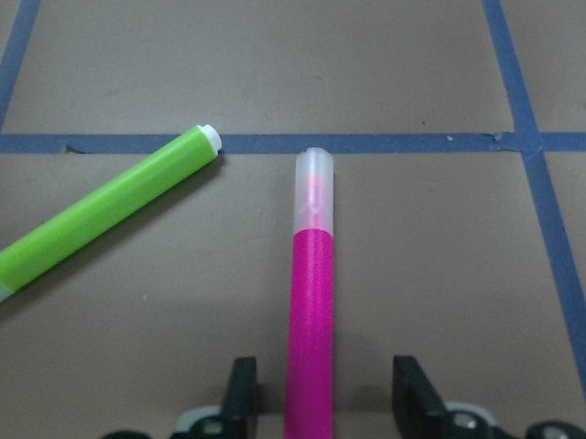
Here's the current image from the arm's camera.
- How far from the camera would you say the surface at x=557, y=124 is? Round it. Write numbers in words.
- twenty centimetres
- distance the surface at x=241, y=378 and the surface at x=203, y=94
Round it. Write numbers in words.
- thirteen centimetres
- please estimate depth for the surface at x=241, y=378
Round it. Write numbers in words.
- fourteen centimetres
